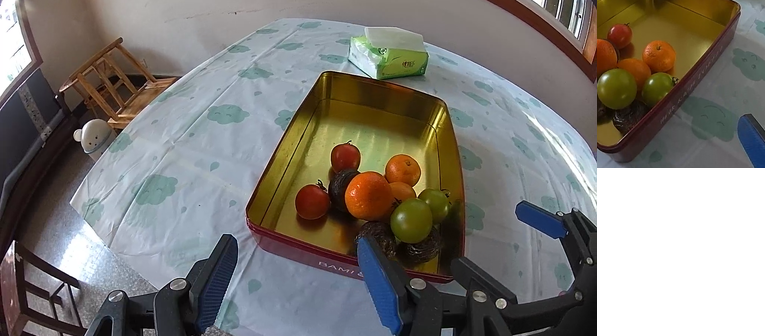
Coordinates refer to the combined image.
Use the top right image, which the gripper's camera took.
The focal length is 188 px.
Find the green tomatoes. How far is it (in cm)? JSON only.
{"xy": [617, 87], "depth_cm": 15.5}
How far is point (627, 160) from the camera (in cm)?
14.8
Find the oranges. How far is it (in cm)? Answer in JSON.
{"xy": [597, 57], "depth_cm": 17.4}
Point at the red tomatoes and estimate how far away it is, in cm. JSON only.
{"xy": [619, 35], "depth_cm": 23.1}
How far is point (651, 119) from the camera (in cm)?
13.9
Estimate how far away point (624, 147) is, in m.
0.12
